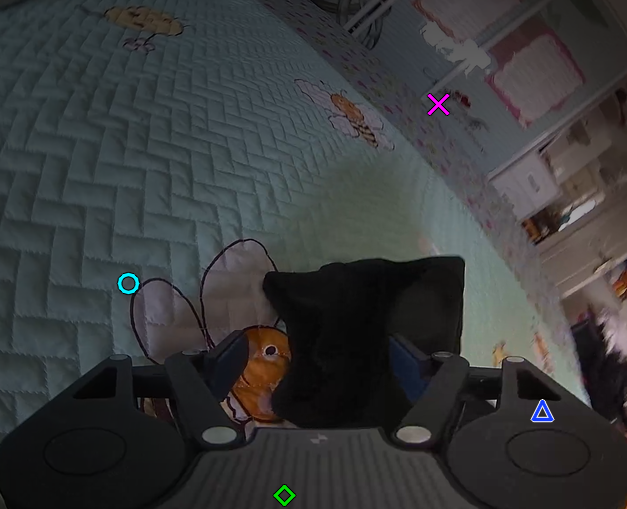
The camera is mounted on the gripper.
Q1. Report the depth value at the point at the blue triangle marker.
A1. 5.7 cm

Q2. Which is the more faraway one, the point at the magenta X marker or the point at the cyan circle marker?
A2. The point at the magenta X marker

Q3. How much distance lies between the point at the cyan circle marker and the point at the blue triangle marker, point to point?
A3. 15.7 cm

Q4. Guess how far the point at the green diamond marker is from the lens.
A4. 4.4 cm

